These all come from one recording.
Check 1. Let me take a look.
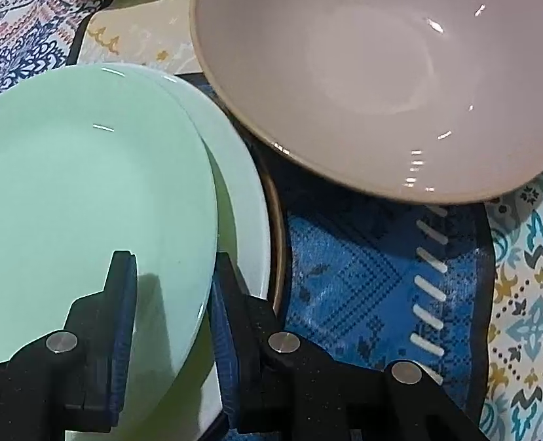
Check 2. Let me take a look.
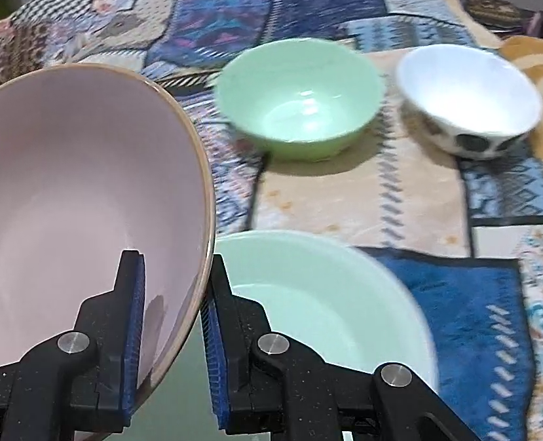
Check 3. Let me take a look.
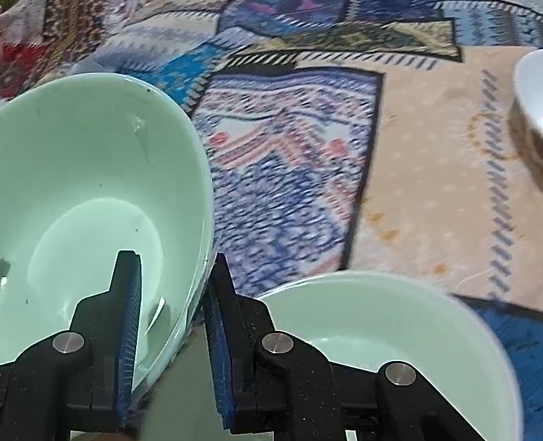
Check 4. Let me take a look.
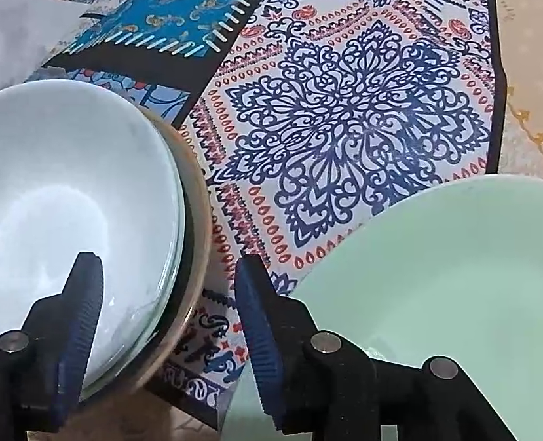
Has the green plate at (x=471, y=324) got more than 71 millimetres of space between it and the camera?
Yes.
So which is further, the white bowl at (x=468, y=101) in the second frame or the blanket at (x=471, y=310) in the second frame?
white bowl
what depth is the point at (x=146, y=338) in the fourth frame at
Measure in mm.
118
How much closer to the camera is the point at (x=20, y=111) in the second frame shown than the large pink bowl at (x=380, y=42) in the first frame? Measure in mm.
30
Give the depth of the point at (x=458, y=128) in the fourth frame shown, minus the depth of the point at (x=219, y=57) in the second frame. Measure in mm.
-397
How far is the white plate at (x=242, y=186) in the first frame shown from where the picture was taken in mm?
132
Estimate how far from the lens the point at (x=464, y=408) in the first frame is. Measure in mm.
120
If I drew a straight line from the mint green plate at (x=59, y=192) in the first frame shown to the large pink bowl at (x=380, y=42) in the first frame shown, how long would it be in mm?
161
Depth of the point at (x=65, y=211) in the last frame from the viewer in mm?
159
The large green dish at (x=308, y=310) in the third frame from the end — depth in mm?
243
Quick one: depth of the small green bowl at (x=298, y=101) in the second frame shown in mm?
386
